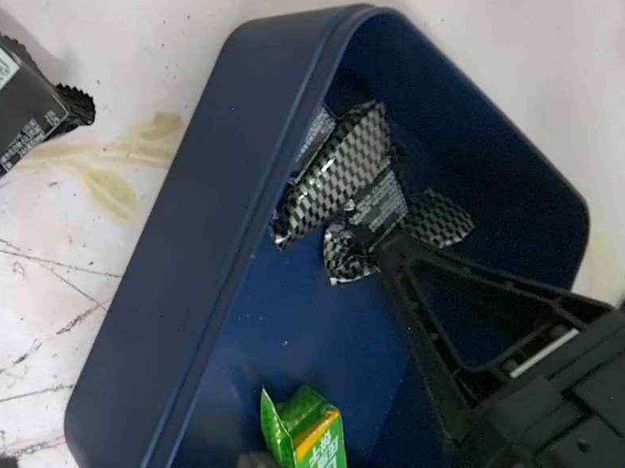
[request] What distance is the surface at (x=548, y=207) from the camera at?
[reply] 11.8 inches.
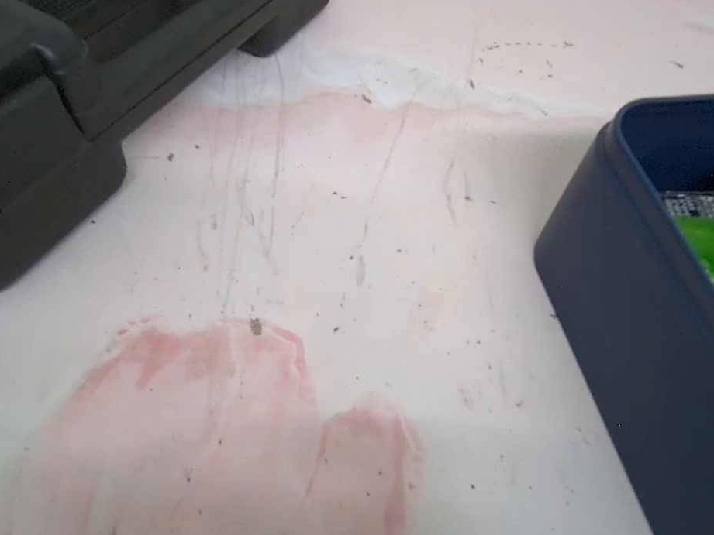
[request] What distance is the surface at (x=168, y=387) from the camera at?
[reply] 6.4 inches.
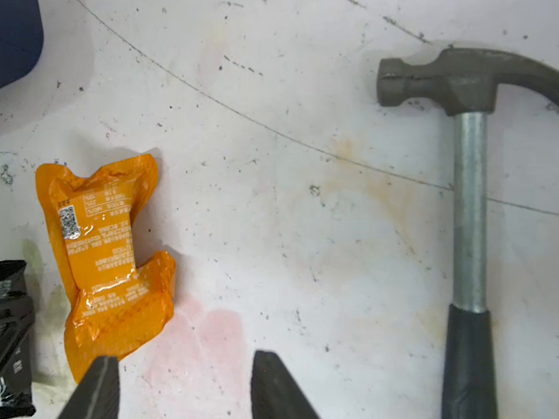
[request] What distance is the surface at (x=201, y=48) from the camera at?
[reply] 7.2 inches.
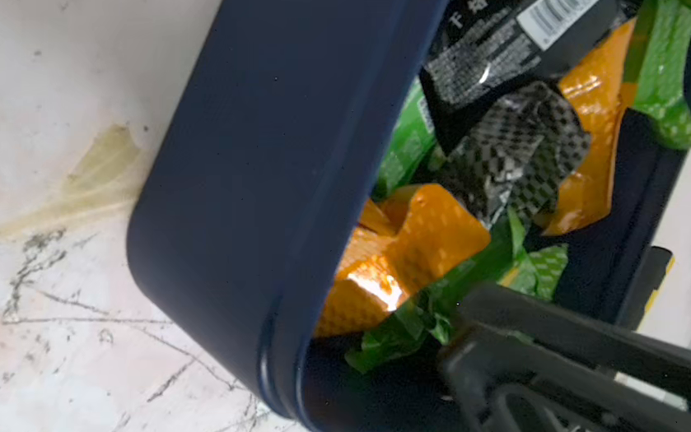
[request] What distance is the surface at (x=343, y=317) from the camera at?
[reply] 7.5 inches.
